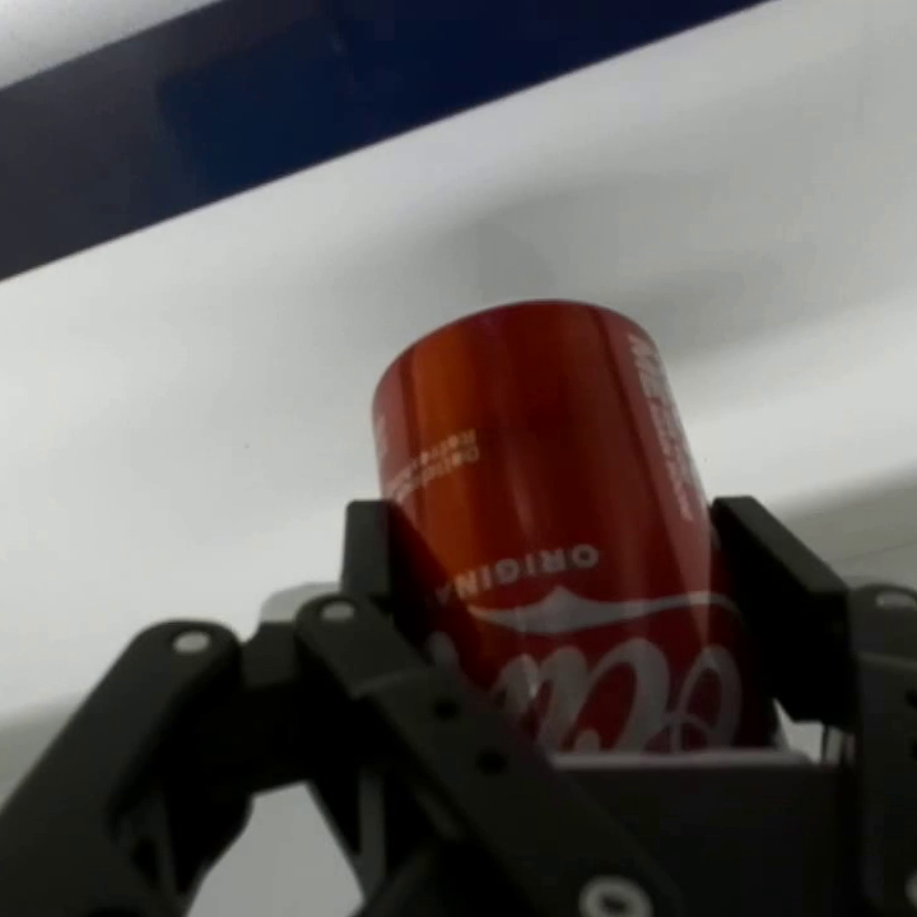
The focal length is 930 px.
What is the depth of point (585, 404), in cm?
15.2
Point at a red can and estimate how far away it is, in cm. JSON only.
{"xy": [575, 609], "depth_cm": 13.2}
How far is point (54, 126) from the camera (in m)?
0.234
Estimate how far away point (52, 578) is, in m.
0.323
